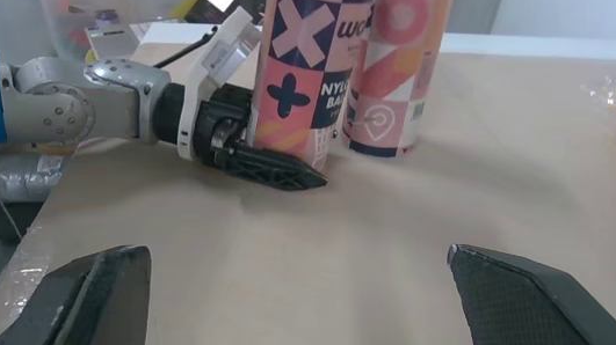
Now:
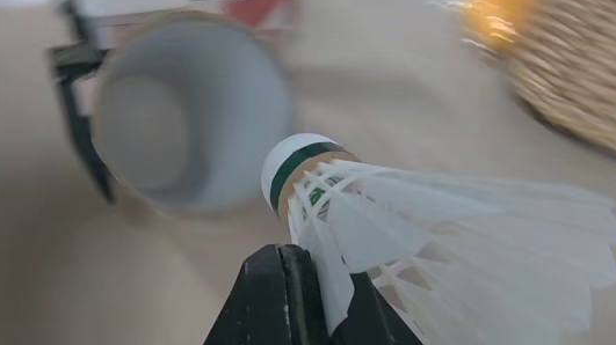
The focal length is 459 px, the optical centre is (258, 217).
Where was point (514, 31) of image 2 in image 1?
out of view
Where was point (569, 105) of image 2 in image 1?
out of view
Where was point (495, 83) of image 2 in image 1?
out of view
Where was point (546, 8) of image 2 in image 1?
out of view
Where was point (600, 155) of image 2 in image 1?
out of view
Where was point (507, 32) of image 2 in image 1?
out of view
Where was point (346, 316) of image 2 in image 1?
on the gripper
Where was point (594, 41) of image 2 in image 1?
out of view
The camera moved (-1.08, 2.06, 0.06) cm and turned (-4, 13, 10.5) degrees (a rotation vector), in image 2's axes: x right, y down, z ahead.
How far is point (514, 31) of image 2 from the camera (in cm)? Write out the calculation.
Match in image 1: out of view, so can't triangulate
Depth by eye ≈ 43.4 cm
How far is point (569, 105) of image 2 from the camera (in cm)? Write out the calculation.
Match in image 1: out of view, so can't triangulate
Depth by eye ≈ 33.4 cm
